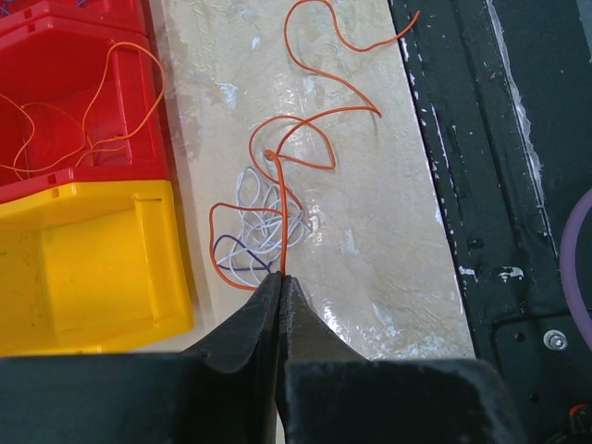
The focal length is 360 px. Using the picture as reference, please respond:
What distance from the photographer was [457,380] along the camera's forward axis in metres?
0.03

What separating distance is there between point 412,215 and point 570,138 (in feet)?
0.37

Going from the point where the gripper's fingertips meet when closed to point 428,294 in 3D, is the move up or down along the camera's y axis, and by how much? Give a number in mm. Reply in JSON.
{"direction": "down", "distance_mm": 26}

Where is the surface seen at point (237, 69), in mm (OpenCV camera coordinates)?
(-54, -130, 302)

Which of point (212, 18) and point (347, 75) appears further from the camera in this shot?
point (212, 18)

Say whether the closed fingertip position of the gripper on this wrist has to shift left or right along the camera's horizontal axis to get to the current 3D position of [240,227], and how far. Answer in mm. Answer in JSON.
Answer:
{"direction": "left", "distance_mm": 42}

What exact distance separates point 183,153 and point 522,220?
0.27 metres

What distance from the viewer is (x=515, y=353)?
0.24m

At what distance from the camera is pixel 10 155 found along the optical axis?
0.33m

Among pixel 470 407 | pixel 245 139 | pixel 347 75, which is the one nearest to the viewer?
pixel 470 407

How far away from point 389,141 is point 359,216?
6.0 centimetres

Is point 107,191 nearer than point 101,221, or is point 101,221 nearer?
point 107,191

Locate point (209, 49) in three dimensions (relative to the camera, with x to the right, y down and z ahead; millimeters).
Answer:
(-80, -151, 308)

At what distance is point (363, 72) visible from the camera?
0.28 metres

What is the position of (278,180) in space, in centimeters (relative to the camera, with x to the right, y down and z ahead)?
(-1.8, -3.5, 29.0)

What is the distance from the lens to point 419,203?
0.866 feet

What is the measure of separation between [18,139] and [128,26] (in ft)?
0.55

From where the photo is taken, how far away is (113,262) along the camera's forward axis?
325mm

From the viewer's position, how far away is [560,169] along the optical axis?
9.26 inches

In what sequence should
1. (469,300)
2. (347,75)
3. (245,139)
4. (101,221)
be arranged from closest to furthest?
1. (469,300)
2. (347,75)
3. (245,139)
4. (101,221)

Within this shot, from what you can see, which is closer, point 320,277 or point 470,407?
point 470,407

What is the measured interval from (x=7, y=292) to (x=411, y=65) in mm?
385

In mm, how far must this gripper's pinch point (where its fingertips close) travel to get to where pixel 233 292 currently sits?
161

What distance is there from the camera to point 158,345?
31.6 centimetres

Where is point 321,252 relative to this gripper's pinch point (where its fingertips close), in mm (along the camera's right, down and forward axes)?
(23, -3, 133)

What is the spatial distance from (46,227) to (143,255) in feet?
0.44

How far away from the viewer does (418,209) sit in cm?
26.4
